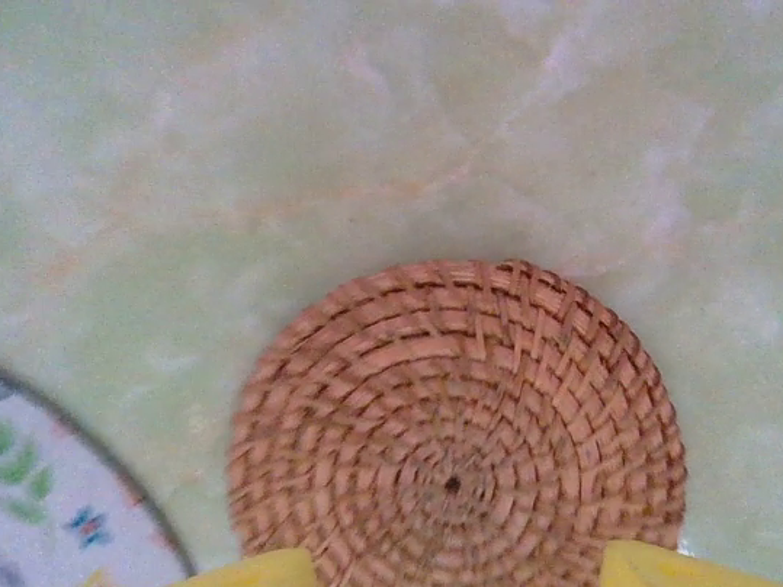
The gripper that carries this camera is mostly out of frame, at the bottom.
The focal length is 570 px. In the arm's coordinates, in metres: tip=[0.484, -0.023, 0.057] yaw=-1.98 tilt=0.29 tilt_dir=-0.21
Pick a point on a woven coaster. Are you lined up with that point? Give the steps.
Woven coaster: pixel (456, 472)
Spot straight below the gripper: (467, 480)
Offset right in the picture ≈ -0.003 m
Offset up in the picture ≈ 0.002 m
Picture right, in the arm's axes = (cos(yaw), sin(yaw)) = (cos(-1.98), sin(-1.98)) = (-0.398, -0.917)
Picture up, in the arm's axes = (-sin(yaw), cos(yaw)) = (0.917, -0.398)
Move = offset right * picture right + offset up * picture up = -0.003 * (-0.398, -0.917) + 0.002 * (0.917, -0.398) = (0.003, 0.002) m
Target = tip + move = (0.484, -0.023) + (0.003, 0.002) = (0.487, -0.021) m
Length of the move = sqrt(0.003^2 + 0.002^2) = 0.004 m
Lined up (within 0.02 m)? 0.004 < 0.02, so yes
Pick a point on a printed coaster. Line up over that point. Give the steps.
Printed coaster: pixel (38, 494)
Spot straight below the gripper: (467, 480)
Offset right in the picture ≈ -0.106 m
Offset up in the picture ≈ -0.004 m
Picture right, in the arm's axes = (cos(yaw), sin(yaw)) = (cos(-1.98), sin(-1.98)) = (-0.398, -0.917)
Picture up, in the arm's axes = (-sin(yaw), cos(yaw)) = (0.917, -0.398)
Move = offset right * picture right + offset up * picture up = -0.106 * (-0.398, -0.917) + (-0.004) * (0.917, -0.398) = (0.039, 0.099) m
Target = tip + move = (0.484, -0.023) + (0.039, 0.099) = (0.523, 0.076) m
Length of the move = sqrt(0.039^2 + 0.099^2) = 0.106 m
Lined up already (within 0.02 m)? 0.106 >= 0.02, so no
